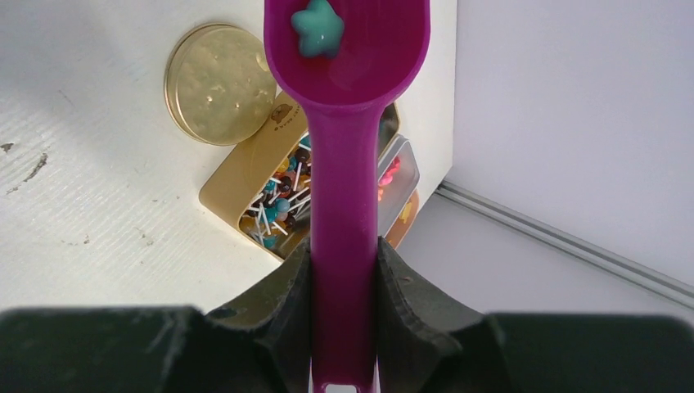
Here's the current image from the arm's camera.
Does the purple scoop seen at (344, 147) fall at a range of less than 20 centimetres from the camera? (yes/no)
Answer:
yes
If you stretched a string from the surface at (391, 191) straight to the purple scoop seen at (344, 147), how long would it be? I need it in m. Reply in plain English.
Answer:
Measured in 3D, the distance from the surface at (391, 191) to the purple scoop seen at (344, 147) is 0.358 metres.
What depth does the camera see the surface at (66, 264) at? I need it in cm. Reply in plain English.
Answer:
Along the camera's viewing axis, the surface at (66, 264) is 22.1 centimetres out.
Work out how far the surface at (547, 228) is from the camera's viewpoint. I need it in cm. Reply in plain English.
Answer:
From the lens, the surface at (547, 228) is about 67.8 centimetres away.
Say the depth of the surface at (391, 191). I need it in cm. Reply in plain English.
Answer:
Looking through the camera, the surface at (391, 191) is about 46.7 centimetres away.
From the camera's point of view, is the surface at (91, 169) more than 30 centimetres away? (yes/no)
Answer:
no
